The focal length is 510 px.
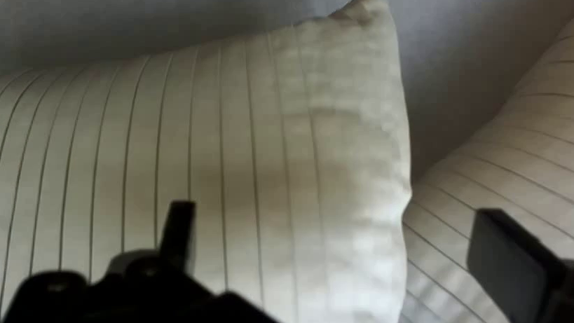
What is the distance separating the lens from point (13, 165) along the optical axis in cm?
22.2

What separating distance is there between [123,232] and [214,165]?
0.048 meters

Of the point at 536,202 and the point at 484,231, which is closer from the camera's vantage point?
the point at 484,231

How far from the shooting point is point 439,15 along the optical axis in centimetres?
41.7

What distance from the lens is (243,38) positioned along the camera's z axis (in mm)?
262

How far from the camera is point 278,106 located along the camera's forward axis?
234 mm

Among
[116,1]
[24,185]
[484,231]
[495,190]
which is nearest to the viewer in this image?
[484,231]

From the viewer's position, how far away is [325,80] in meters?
0.245

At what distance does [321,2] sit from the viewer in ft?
1.367

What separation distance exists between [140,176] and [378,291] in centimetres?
11.4

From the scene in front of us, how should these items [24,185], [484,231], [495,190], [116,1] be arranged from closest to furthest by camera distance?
1. [484,231]
2. [24,185]
3. [495,190]
4. [116,1]

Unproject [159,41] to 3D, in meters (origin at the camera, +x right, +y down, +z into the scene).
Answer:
(-0.101, -0.094, 0.399)

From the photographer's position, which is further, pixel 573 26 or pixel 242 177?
pixel 573 26

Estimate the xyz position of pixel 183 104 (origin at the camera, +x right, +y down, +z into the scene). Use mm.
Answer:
(-48, -26, 234)

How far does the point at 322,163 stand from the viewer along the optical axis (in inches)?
8.82

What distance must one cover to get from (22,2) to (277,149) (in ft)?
1.020

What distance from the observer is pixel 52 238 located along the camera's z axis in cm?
20.8

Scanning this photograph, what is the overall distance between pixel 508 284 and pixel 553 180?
0.170 m

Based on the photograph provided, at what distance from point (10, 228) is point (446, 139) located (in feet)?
0.969

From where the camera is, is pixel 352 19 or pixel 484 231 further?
pixel 352 19

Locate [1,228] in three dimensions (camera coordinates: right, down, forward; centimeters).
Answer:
(-12.5, 2.9, 21.2)

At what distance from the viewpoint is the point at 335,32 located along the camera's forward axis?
263 millimetres

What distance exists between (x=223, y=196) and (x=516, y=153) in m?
0.181
